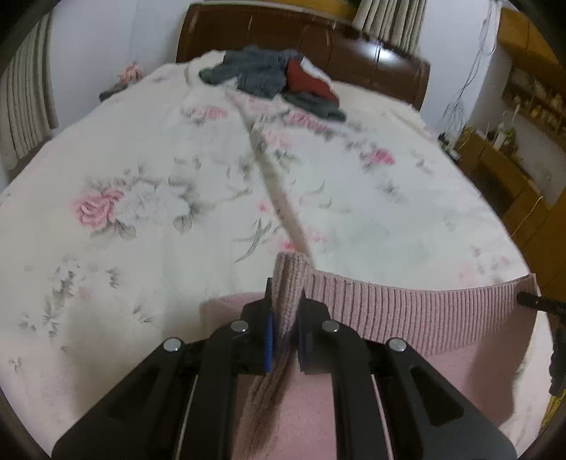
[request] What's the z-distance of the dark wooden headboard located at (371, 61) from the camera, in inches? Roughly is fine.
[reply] 42 inches
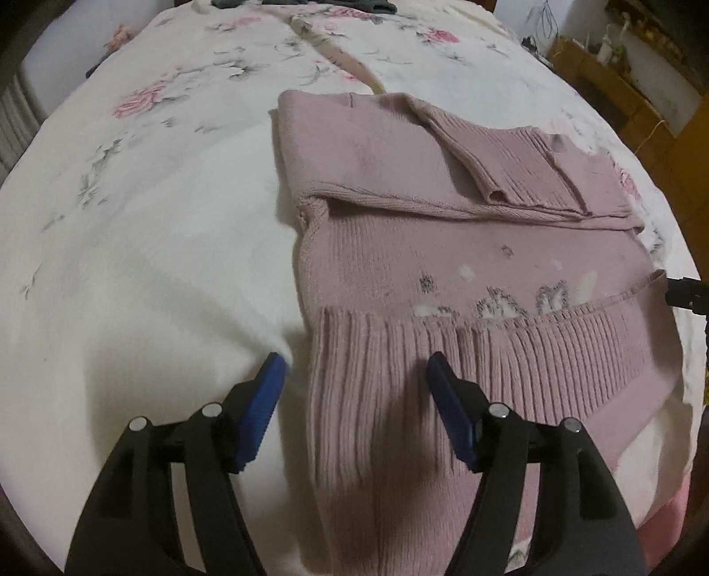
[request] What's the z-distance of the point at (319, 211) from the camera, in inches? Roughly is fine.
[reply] 6 inches
